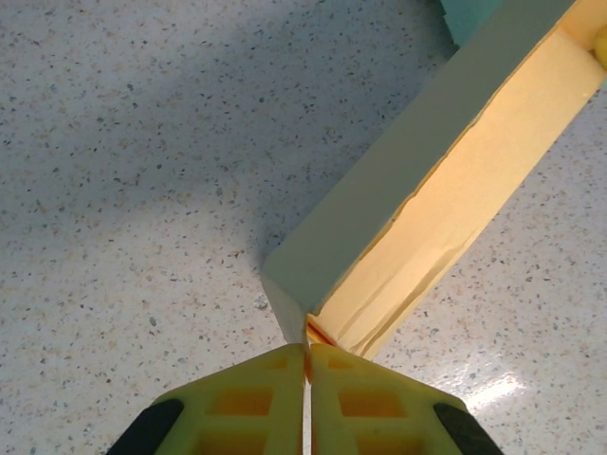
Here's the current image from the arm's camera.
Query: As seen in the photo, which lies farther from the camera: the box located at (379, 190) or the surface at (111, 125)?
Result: It would be the surface at (111, 125).
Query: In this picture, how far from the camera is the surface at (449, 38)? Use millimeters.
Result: 241 mm.
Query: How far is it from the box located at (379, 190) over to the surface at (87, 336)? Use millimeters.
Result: Best guess: 194 mm.
